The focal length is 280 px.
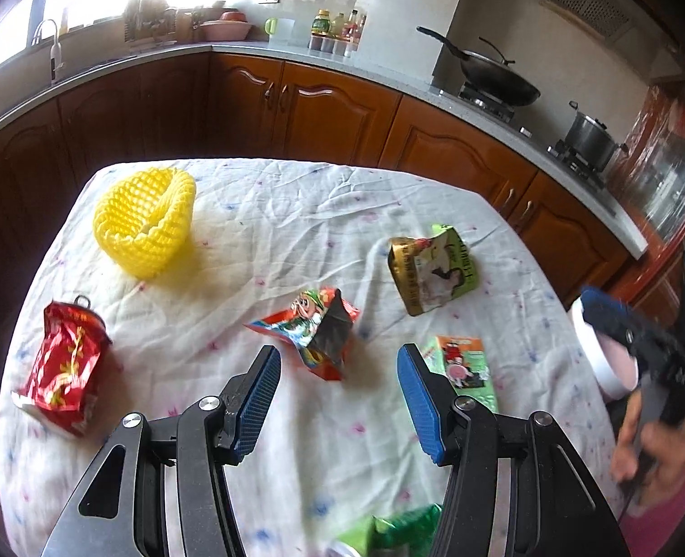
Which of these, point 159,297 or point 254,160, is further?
point 254,160

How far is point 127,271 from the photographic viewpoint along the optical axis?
0.19 m

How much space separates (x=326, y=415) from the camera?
171 millimetres

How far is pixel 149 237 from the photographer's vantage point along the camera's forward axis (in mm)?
164

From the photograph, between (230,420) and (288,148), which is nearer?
(230,420)

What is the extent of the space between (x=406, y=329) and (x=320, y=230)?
0.13 m

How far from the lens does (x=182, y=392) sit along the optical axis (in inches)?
6.02

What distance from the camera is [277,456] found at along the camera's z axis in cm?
14.5

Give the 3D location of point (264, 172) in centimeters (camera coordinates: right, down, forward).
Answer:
(-10.2, -13.9, 33.8)

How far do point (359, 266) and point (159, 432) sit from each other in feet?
0.74

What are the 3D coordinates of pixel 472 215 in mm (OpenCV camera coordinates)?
(200, -96, 389)

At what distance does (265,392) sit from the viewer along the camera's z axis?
0.315ft

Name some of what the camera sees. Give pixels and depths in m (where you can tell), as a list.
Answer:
- yellow foam net (144,222)
- green carton (463,369): 0.185 m
- red snack wrapper (316,330): 0.177 m
- pot (589,136)
- wok (490,77): 0.647 m
- green-gold pouch (433,269): 0.259 m

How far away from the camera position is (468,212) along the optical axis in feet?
1.29

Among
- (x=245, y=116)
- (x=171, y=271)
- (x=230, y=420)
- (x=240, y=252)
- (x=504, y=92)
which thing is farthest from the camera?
(x=245, y=116)

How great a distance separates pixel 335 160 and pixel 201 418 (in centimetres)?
98.5

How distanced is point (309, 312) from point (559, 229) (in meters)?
0.85

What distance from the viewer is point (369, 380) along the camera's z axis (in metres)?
0.20
